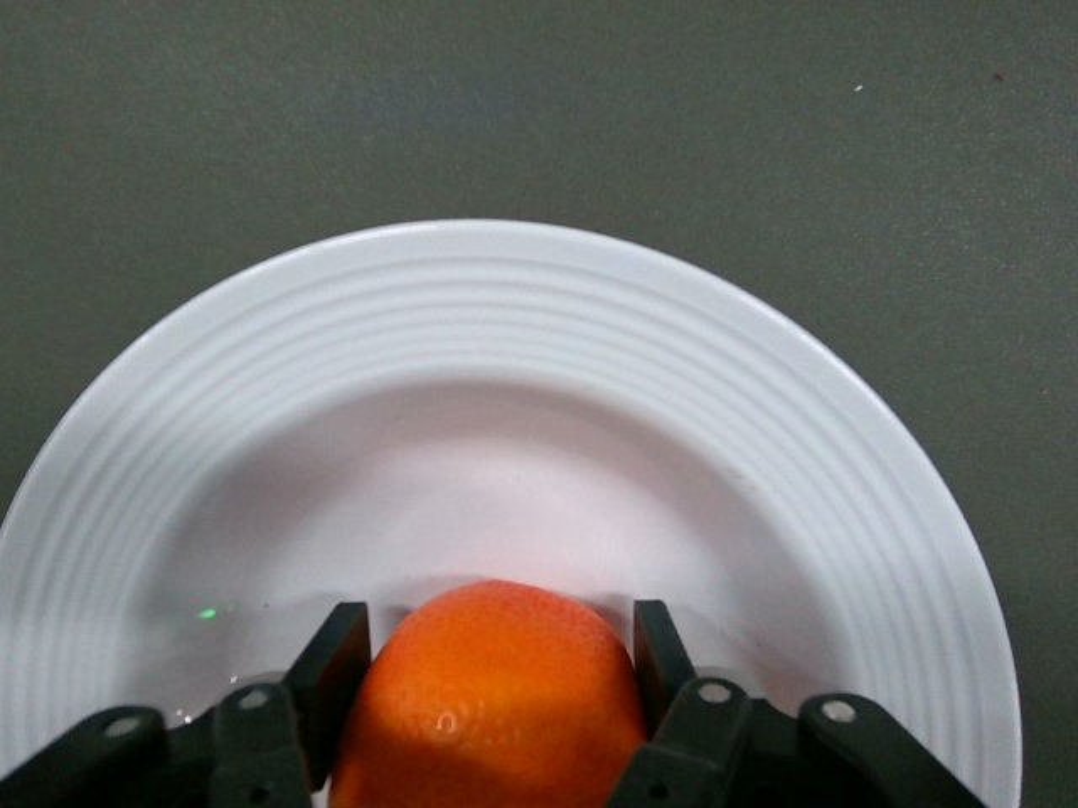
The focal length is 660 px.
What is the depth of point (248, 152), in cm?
16.5
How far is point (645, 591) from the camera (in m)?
0.157
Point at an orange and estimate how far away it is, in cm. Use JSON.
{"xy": [494, 691], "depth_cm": 11.9}
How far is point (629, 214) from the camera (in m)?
0.160
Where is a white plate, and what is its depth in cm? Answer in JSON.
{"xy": [506, 322], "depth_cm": 13.6}
